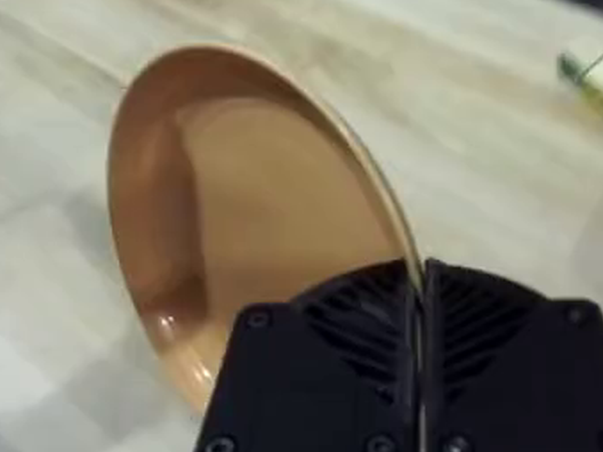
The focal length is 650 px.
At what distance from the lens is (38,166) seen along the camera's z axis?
0.64 meters

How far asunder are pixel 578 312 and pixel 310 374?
0.221 ft

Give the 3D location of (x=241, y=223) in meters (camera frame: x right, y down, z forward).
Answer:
(-0.021, -0.001, 0.243)

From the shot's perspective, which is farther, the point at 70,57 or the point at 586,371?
the point at 70,57

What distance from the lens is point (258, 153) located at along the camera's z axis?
23.2cm

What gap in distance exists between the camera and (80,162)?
623 mm

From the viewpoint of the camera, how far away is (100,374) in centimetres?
51.5

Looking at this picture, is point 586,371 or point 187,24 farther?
point 187,24

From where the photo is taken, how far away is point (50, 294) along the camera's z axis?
22.17 inches

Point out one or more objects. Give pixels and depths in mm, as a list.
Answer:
- plate (244, 207): 241 mm

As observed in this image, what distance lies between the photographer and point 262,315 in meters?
0.17

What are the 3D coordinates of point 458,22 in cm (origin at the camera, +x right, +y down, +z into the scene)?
(14.3, -18.7, 57.9)

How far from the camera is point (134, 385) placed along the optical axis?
503 mm

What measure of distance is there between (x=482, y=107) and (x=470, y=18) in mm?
102

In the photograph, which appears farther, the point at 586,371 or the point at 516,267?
the point at 516,267

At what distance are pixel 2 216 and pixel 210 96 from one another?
17.57 inches

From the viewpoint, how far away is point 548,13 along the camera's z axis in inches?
21.86

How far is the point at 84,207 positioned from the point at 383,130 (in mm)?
264
